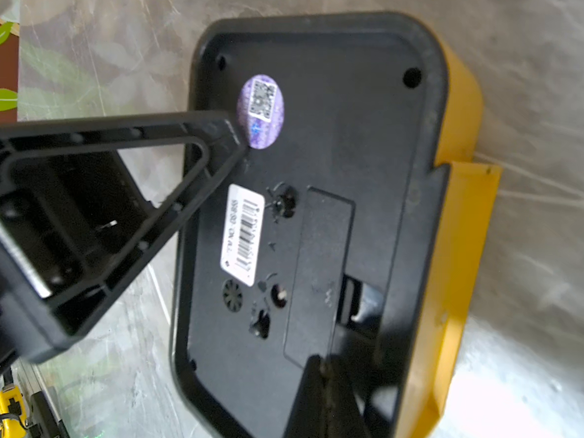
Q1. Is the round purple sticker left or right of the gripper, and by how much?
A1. Estimate: 2.1 cm to the left.

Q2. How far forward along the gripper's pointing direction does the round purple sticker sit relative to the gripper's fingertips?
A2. About 5.1 cm, forward only.

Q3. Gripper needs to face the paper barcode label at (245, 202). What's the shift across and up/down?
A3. Approximately 2.8 cm to the left and 2.9 cm up.

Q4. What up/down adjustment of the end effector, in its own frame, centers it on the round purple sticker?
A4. Nudge it 6.2 cm up.

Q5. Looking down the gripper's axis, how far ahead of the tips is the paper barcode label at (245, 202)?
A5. Something like 4.2 cm.

